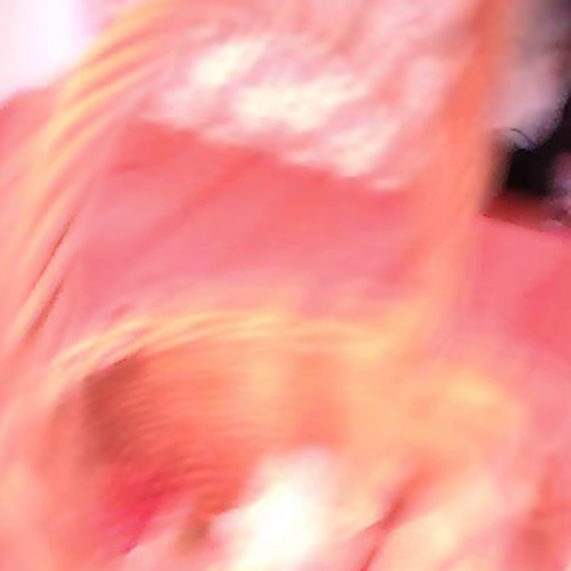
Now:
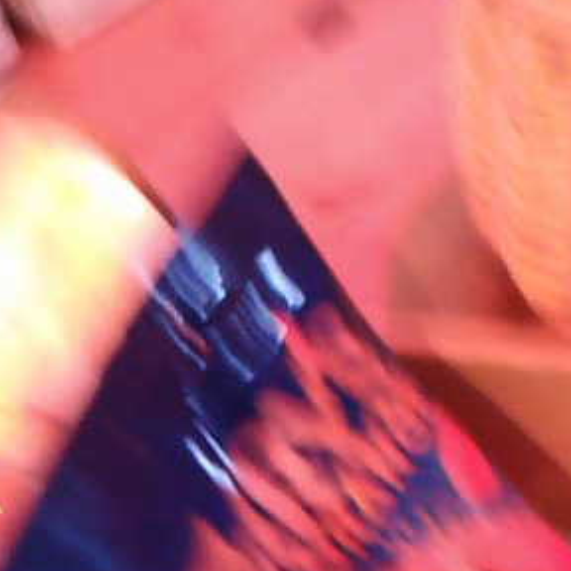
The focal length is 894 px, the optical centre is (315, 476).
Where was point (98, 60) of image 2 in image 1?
out of view
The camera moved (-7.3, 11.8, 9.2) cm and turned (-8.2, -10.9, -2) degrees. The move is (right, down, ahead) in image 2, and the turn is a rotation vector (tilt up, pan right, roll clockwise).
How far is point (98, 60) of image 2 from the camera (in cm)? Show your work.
Same point in image 1: out of view, so can't triangulate
Depth: about 37.2 cm
